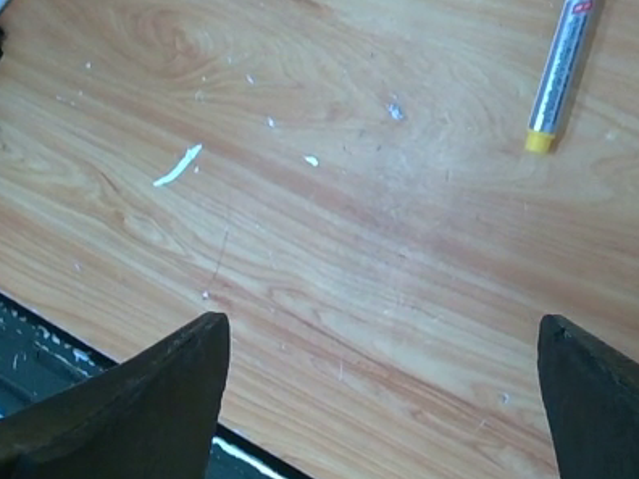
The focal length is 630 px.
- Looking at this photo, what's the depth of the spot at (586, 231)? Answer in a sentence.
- The spot at (586, 231) has a depth from the camera of 223 mm.
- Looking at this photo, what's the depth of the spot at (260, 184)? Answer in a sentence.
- The spot at (260, 184) has a depth from the camera of 286 mm.
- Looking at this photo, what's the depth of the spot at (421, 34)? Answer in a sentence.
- The spot at (421, 34) has a depth from the camera of 244 mm.
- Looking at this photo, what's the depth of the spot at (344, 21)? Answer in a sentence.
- The spot at (344, 21) has a depth from the camera of 259 mm.
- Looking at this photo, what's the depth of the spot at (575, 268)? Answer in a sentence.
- The spot at (575, 268) has a depth from the camera of 226 mm.
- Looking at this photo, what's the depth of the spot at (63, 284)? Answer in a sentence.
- The spot at (63, 284) has a depth from the camera of 350 mm.
